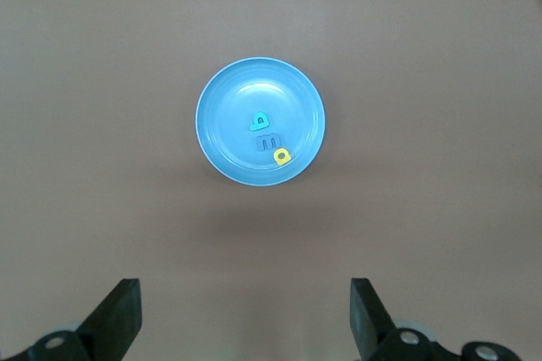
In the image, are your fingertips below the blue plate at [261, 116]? Yes.
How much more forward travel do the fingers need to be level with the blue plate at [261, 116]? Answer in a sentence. To be level with the blue plate at [261, 116], the gripper must still advance 0.399 meters.
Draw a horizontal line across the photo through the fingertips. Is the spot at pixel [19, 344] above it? No.
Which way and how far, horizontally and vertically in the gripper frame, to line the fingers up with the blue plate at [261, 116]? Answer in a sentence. The sideways and vertical offset from the gripper's axis to the blue plate at [261, 116] is 0.003 meters left and 0.083 meters up.
